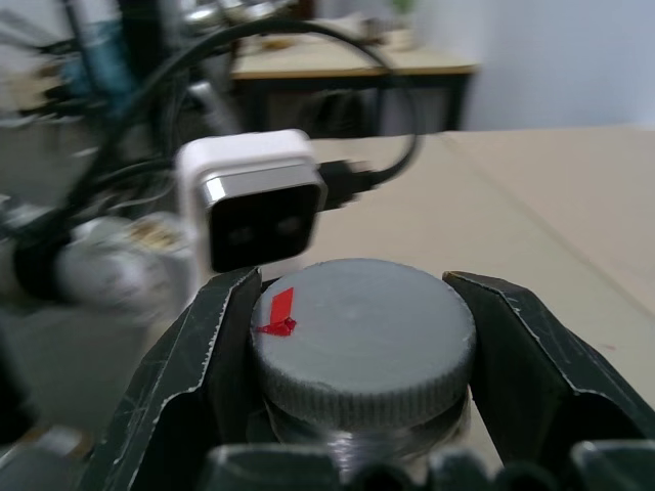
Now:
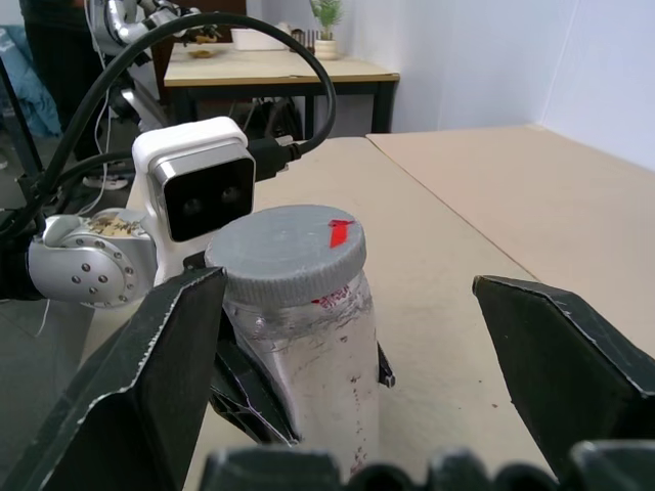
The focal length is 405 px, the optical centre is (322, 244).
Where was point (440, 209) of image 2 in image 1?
[527, 222]
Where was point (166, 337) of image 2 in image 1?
on the gripper
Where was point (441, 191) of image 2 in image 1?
[528, 201]
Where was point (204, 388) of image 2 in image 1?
on the gripper
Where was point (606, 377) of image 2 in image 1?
on the gripper
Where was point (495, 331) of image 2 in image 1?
on the gripper
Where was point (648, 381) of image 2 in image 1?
on the gripper
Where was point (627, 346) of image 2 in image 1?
on the gripper
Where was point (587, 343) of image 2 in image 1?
on the gripper
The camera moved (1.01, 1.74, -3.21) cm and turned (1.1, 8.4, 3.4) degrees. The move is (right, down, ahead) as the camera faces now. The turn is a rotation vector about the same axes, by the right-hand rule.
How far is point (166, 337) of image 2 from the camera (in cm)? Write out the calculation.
Match in image 1: it moves with the camera, so can't triangulate
Depth ≈ 6.5 cm
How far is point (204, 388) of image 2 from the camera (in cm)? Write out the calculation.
Match in image 1: it moves with the camera, so can't triangulate
Depth ≈ 8.4 cm
